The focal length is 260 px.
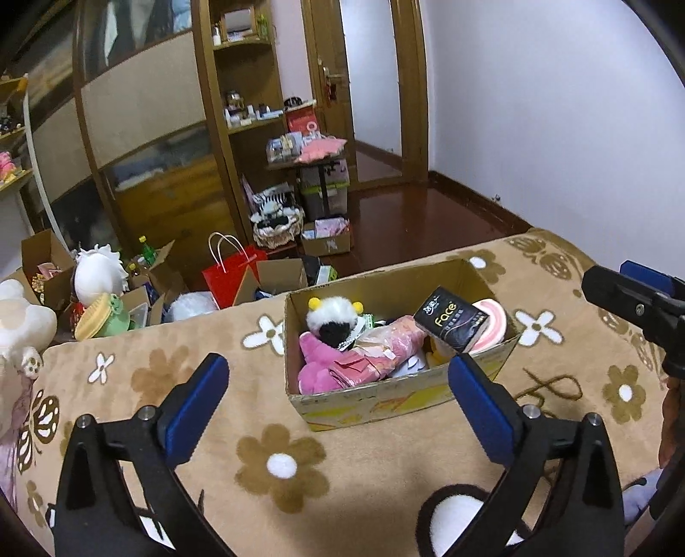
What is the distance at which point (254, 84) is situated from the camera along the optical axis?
105.8 centimetres

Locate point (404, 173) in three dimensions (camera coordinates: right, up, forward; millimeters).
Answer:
(542, 882, 2024)

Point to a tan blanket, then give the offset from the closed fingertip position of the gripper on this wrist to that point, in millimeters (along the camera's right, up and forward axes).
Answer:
(180, 364), offset (-264, -107, 236)

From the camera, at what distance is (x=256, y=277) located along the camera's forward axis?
0.91 metres

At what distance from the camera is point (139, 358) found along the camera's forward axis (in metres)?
0.38

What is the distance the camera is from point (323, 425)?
26.8 cm

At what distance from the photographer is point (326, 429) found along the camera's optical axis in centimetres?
28.1

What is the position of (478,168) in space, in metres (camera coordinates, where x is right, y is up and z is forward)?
(0.972, 0.777, 1.548)

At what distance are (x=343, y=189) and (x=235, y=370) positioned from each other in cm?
138.9

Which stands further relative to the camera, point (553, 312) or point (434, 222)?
point (434, 222)

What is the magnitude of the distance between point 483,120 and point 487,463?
1.82 metres

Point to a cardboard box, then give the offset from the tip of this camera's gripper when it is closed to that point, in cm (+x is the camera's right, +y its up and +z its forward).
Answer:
(385, 393), offset (4.4, -7.3, 10.1)

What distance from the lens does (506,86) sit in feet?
3.25

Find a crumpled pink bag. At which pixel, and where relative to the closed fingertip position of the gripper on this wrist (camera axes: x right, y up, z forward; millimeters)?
(385, 347), offset (51, -39, 147)

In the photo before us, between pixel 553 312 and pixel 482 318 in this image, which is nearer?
pixel 482 318

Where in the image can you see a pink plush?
(319, 364)

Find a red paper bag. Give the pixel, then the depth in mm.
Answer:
[231, 274], 824 mm

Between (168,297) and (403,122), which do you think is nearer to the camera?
(168,297)

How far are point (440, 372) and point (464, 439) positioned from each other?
0.12 m

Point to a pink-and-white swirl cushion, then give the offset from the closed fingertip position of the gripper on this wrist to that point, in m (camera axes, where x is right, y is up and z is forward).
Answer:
(492, 321), offset (0.154, -0.008, 0.100)

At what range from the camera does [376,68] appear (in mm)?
1459

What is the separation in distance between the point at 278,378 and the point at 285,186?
130.1 centimetres

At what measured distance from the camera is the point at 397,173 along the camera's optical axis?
2.04m
